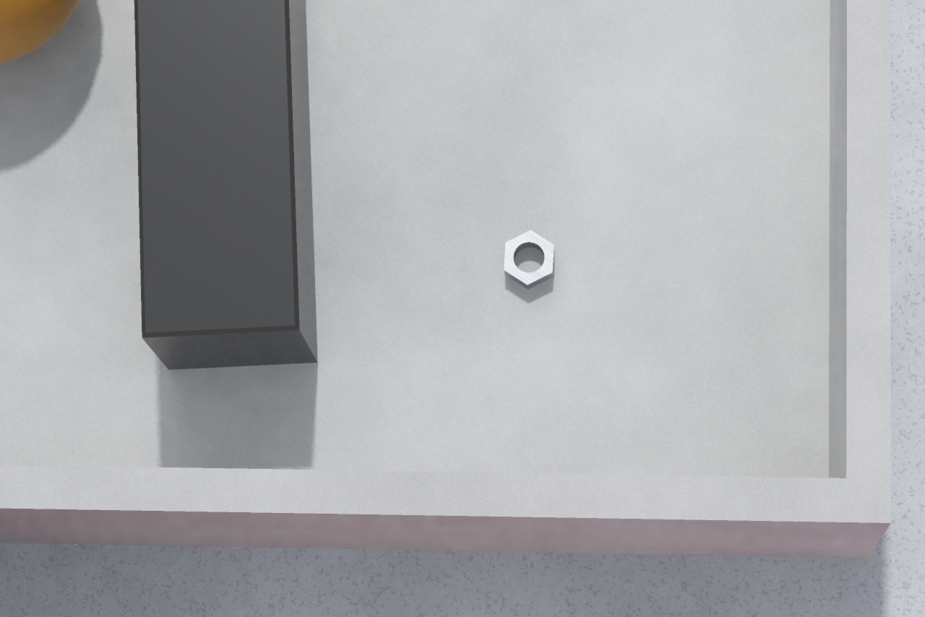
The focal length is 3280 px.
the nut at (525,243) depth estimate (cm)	86.6
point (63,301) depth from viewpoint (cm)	87.6
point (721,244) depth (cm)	87.0
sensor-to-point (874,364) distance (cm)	78.9
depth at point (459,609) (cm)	85.8
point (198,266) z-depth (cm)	82.4
